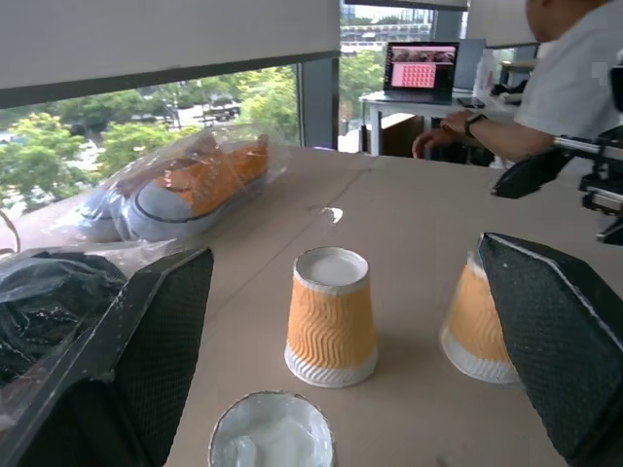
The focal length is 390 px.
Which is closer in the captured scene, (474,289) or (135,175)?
(474,289)

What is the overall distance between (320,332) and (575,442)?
0.198m

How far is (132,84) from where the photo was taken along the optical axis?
27.90 inches

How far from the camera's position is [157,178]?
46.3cm

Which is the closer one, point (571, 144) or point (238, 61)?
point (571, 144)

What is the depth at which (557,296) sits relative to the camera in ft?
0.231

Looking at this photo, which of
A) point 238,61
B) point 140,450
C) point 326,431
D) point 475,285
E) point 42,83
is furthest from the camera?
point 238,61

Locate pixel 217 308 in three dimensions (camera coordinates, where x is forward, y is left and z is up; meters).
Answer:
(0.351, 0.085, -0.068)

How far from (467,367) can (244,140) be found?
43.5cm

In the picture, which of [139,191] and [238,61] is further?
[238,61]

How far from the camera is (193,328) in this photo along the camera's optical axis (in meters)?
0.083

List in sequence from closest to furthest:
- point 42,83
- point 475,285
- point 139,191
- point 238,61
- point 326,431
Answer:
point 326,431, point 475,285, point 139,191, point 42,83, point 238,61

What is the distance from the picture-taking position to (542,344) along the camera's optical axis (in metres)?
0.075

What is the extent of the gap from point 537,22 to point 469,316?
0.931 m

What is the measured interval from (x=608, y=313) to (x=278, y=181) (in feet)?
1.900

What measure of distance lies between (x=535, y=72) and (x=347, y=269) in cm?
86.3

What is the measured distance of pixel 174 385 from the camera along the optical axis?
2.84 inches

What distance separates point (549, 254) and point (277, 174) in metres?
0.553

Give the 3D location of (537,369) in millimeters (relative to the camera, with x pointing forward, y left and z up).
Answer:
(76, -46, -27)

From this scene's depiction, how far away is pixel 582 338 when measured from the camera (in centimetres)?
6.4

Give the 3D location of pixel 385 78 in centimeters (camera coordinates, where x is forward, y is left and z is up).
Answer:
(152.4, -29.7, 62.4)

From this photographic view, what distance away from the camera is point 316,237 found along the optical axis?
462 millimetres

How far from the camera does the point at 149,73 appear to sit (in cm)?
73.2
